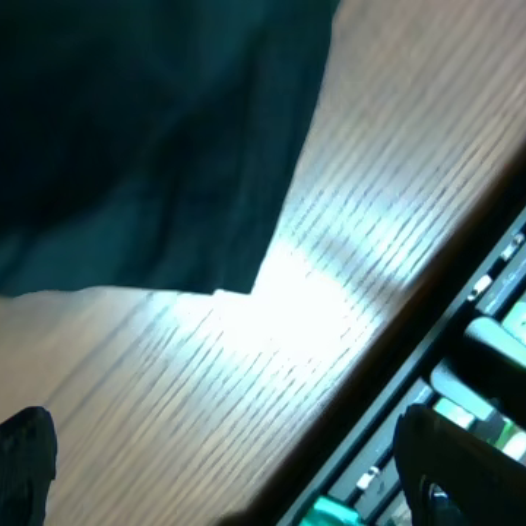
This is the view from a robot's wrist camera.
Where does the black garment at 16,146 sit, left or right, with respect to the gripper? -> left
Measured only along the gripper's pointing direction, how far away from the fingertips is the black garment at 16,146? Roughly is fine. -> About 5 inches along the axis.
